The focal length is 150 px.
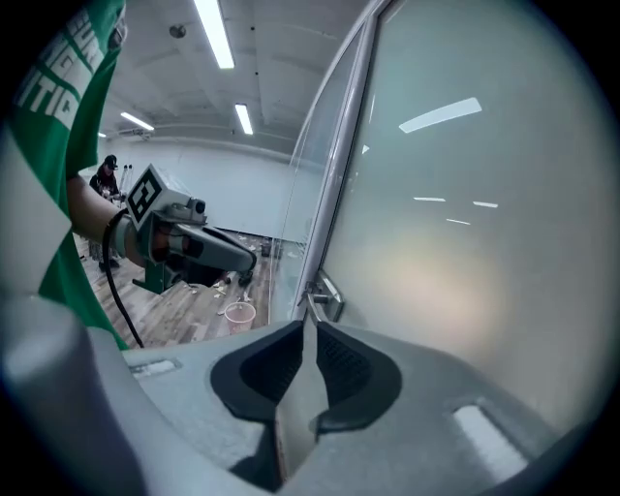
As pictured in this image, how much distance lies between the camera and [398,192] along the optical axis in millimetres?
216

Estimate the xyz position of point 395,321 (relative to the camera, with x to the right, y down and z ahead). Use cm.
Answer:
(12.1, 10.6, 18.0)

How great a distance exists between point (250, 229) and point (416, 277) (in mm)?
4927

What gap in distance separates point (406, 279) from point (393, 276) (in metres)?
0.023

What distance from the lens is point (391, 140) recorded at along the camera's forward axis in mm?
232

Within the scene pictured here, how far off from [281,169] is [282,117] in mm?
1544

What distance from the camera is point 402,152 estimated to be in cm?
20.8

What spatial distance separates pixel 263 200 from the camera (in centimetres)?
442.4

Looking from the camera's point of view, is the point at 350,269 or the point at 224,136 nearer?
the point at 350,269

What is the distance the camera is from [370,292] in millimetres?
244

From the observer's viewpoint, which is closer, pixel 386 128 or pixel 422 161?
pixel 422 161

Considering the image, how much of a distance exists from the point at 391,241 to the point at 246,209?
16.085 ft

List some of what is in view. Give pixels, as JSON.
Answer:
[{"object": "thin black cable", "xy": [110, 281]}]

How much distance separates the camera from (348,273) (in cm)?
32.2

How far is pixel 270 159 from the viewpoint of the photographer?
4.193 meters

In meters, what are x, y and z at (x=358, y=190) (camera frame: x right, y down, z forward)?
(0.113, -0.137, 0.328)

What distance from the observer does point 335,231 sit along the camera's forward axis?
0.406m

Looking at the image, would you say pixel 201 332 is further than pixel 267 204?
No
